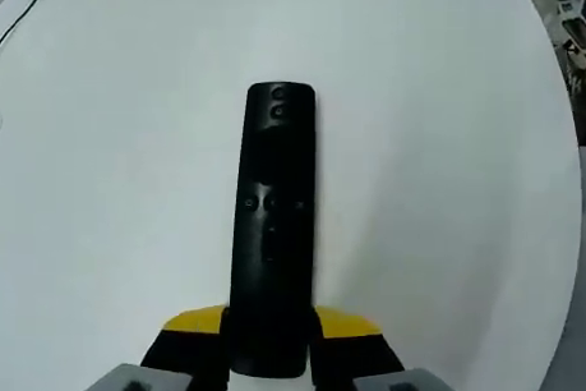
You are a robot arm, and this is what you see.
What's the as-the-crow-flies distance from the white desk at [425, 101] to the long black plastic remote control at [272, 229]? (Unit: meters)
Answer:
approx. 0.131 m
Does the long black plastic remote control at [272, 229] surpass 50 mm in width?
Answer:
no
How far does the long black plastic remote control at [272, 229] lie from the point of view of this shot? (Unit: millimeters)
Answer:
approx. 114 mm
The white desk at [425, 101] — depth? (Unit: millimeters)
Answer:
approx. 155 mm
